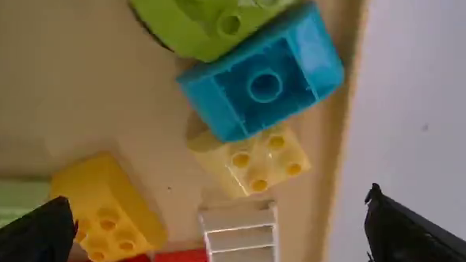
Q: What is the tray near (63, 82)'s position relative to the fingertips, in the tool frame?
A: left 69 mm, up 20 mm, forward 55 mm
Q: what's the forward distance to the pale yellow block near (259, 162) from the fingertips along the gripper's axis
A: 39 mm
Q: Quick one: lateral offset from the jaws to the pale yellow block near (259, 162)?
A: right 17 mm
